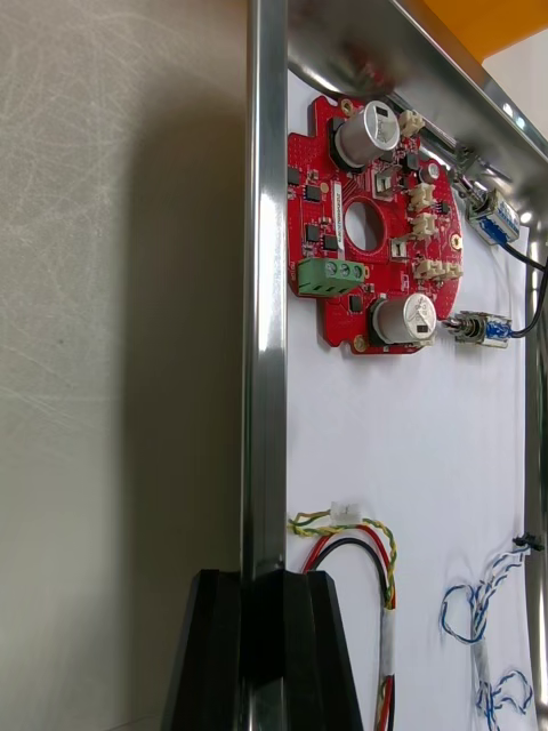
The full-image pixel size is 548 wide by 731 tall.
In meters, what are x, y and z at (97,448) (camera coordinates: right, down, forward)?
(-0.048, 0.024, 0.131)

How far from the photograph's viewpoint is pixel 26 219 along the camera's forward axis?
0.398ft

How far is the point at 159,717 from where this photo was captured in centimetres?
13.9

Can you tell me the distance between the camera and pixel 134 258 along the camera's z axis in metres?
0.139

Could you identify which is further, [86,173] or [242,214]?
[242,214]

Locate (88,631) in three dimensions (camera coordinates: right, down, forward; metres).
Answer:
(-0.050, 0.076, 0.127)

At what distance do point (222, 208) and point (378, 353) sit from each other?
0.087 m

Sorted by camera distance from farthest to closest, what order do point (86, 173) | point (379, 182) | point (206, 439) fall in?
point (379, 182) → point (206, 439) → point (86, 173)

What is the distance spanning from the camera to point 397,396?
0.209 m

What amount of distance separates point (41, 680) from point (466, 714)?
0.716ft

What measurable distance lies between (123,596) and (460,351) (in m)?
0.199

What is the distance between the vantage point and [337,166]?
0.177 metres

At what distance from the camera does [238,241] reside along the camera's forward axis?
0.162 metres

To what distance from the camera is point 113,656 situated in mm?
131

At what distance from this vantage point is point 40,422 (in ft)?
0.400

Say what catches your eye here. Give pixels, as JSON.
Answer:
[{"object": "metal tray", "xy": [264, 342]}]

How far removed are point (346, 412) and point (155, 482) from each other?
0.085 metres

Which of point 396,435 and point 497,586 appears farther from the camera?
point 497,586
